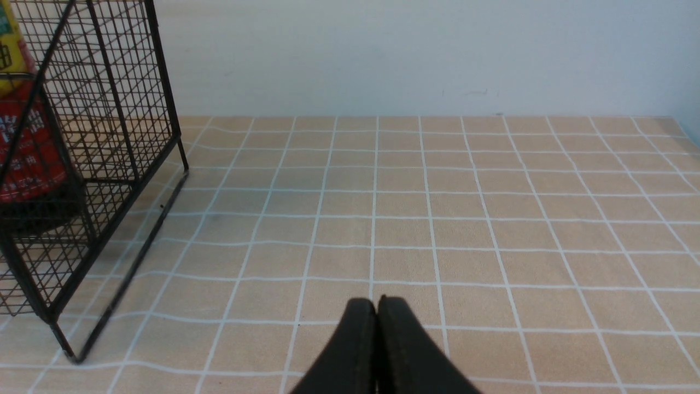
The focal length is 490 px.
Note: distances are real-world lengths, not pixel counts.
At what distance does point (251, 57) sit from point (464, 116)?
25.2 centimetres

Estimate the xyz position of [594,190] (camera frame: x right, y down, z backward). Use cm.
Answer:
(21.5, -1.4, -45.7)

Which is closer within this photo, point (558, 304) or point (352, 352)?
point (352, 352)

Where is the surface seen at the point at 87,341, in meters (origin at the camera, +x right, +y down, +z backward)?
(-0.172, 0.086, -0.315)

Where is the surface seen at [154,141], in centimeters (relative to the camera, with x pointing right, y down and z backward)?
(-19.3, -6.1, -46.8)

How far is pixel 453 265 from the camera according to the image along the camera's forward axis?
1.227 feet

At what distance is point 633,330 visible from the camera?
0.322 m

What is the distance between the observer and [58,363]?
0.302m

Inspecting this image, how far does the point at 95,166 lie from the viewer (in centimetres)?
49.5

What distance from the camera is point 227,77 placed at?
1.839 feet

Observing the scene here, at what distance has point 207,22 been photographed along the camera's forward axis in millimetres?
523

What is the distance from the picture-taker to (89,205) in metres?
0.420

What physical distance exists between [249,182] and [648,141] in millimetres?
422

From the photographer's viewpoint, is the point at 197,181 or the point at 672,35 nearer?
the point at 197,181

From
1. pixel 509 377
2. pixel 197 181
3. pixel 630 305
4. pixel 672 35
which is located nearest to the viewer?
pixel 509 377

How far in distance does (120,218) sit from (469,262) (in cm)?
25.7

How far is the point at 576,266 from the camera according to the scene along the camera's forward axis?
37.3cm

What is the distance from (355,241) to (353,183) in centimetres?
8.7

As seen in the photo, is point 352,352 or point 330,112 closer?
point 352,352

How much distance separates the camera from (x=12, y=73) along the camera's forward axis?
0.919 feet

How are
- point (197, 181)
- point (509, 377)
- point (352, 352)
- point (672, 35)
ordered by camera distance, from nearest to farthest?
point (352, 352), point (509, 377), point (197, 181), point (672, 35)

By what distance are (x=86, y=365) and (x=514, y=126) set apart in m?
0.469

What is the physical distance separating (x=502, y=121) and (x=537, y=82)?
0.182ft
